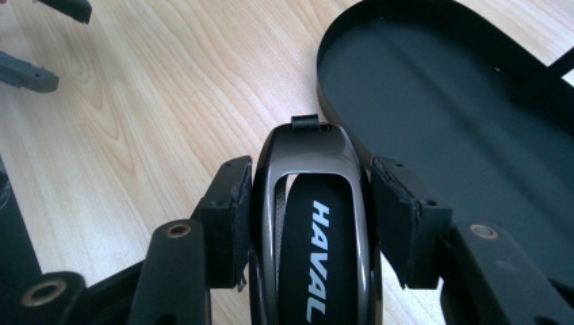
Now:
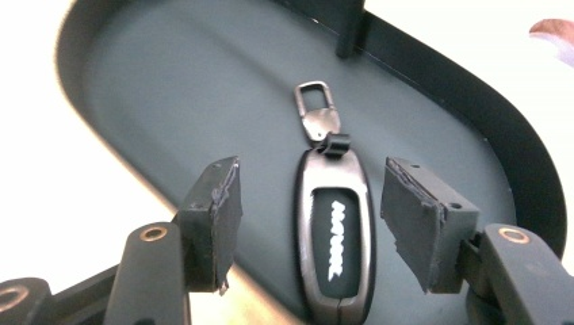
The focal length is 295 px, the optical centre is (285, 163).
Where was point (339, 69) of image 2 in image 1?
[511, 112]
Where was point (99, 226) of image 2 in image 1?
hidden
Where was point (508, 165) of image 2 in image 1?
out of view
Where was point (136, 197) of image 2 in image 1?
hidden
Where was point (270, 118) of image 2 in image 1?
[452, 139]
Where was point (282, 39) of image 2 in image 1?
[466, 79]
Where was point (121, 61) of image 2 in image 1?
[340, 73]
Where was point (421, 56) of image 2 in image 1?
out of view
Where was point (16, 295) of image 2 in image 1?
on the gripper
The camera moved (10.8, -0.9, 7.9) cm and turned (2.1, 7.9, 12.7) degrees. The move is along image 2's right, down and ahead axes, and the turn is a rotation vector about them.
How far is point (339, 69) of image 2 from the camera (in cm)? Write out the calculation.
Same point in image 1: (511, 112)
Lens distortion: small
With the camera's turn undone = (511, 112) rotated by (-2.1, -7.9, -12.7) degrees = (438, 87)
Disparity in x = 438 − 339 = 99 px
Pixels from centre = 438 − 285 = 153 px
Depth = (focal length × move right − pixels from centre × move ahead) ÷ disparity = (295 × 10.8 − 153 × 7.9) ÷ 99 = (3186 − 1208.7) ÷ 99 = 1977.3 ÷ 99 = 20.0 cm
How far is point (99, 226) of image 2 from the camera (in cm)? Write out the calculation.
Same point in image 1: hidden, so can't triangulate
Depth ≈ 16.4 cm
